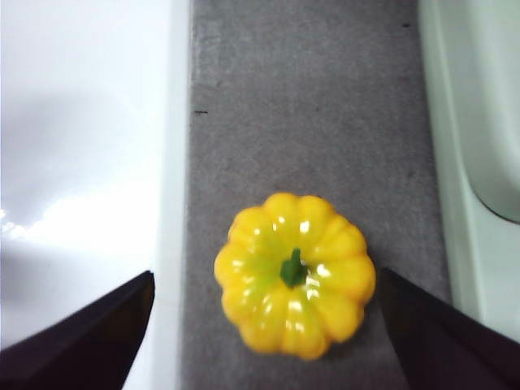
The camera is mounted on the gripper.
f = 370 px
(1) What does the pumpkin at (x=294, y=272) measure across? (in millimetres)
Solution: 76 millimetres
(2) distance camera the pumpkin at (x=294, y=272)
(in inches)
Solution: 6.5 inches
